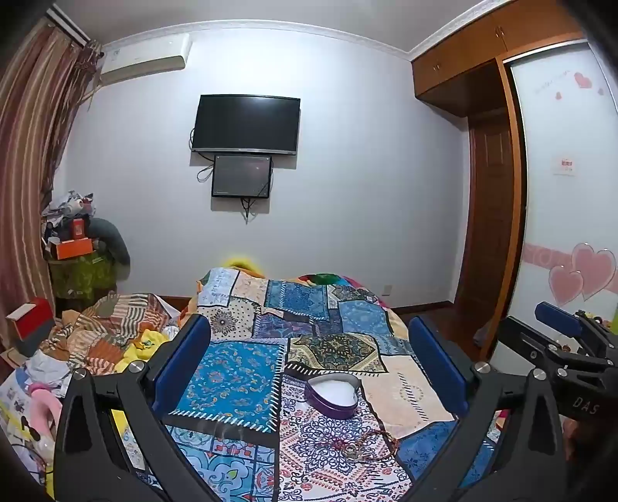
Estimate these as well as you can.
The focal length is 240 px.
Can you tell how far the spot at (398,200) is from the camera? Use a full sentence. The camera sees the spot at (398,200) at a depth of 6.0ft.
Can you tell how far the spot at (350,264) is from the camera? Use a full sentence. The camera sees the spot at (350,264) at a depth of 6.0ft.
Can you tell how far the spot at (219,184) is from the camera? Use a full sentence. The camera sees the spot at (219,184) at a depth of 4.7ft.
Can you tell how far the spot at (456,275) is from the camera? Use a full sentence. The camera sees the spot at (456,275) at a depth of 6.8ft.
